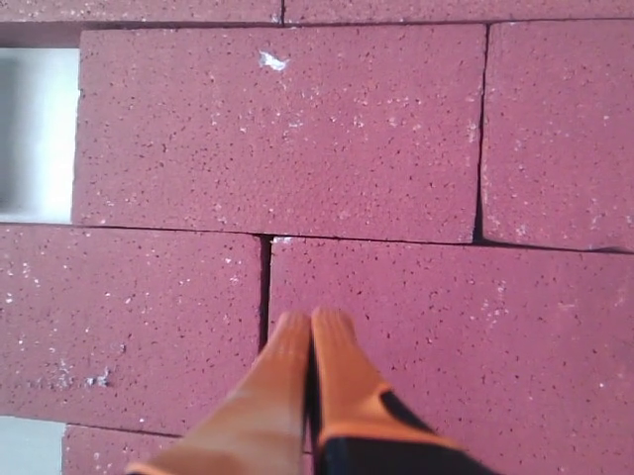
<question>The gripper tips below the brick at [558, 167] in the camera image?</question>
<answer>Yes.</answer>
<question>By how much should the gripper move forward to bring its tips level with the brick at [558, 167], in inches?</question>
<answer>Looking down the gripper's axis, the fingertips are behind the brick at [558, 167] by 5.7 in.</answer>
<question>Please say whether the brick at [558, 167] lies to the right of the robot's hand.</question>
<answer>Yes.</answer>
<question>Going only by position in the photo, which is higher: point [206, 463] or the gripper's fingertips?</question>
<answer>The gripper's fingertips are higher in the photo.</answer>
